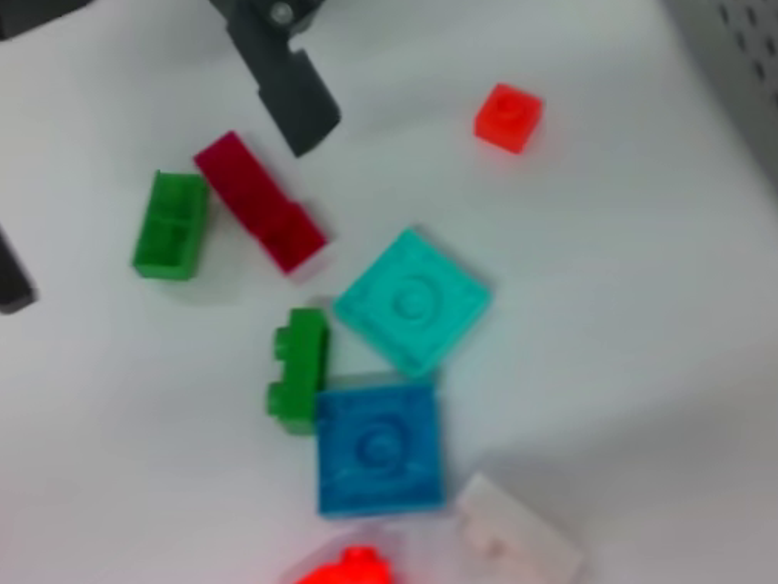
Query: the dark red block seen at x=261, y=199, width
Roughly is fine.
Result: 16 millimeters
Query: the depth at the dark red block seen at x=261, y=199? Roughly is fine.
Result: 284 millimeters
